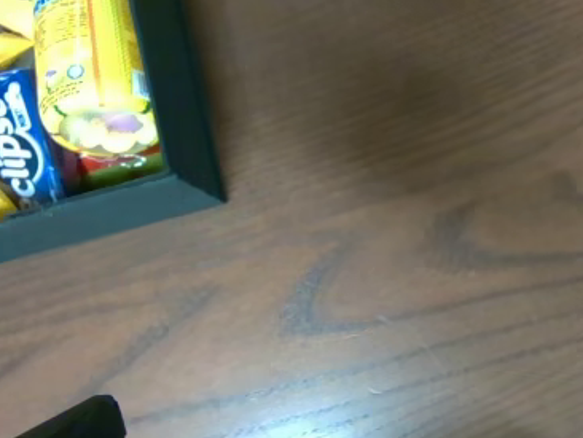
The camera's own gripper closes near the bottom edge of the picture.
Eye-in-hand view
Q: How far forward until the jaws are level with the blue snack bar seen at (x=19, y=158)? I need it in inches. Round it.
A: approx. 7 in
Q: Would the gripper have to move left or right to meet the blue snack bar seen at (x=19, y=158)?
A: left
